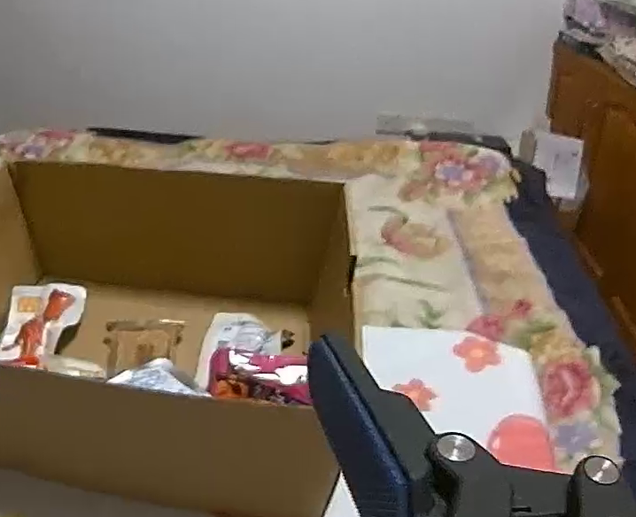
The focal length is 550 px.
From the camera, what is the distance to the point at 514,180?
135.5 centimetres

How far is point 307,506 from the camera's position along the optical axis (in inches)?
12.04

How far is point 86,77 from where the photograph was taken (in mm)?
2025

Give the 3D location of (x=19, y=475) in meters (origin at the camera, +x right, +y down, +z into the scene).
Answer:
(-0.188, 0.155, 0.308)

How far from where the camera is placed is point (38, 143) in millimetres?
1285

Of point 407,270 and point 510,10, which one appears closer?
point 407,270

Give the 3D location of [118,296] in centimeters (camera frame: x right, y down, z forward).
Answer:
(-18.3, 3.7, 48.0)

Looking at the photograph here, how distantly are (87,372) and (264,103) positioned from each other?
188.8 centimetres

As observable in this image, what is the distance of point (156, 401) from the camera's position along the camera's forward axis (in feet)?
0.808

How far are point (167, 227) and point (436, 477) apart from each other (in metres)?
0.407

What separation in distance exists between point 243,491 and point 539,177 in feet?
4.291

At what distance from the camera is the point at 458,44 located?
203.2 centimetres

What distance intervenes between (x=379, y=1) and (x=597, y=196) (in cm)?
108.5

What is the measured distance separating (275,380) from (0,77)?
7.462 feet

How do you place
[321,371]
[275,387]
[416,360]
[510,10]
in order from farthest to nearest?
[510,10] → [416,360] → [275,387] → [321,371]

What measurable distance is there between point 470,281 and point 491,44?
140.9cm

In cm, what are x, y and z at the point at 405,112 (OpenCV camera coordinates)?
(38.0, -58.1, 219.2)

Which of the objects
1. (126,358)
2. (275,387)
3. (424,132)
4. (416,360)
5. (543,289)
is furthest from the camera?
(424,132)

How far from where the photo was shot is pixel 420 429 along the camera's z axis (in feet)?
0.322

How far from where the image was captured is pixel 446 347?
47.1 centimetres

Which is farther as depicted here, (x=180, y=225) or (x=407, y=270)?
(x=407, y=270)

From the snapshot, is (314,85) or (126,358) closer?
(126,358)

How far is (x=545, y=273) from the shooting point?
104.8cm
